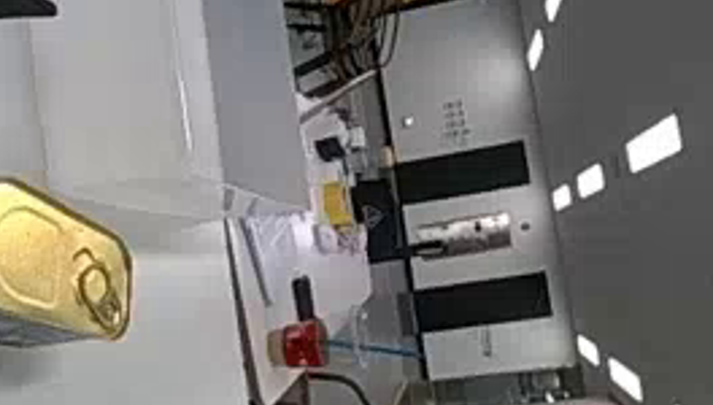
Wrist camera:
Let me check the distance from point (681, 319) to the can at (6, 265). 5.02 m
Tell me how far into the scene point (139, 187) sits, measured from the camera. 0.34 m
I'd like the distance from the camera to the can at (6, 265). 0.22 m
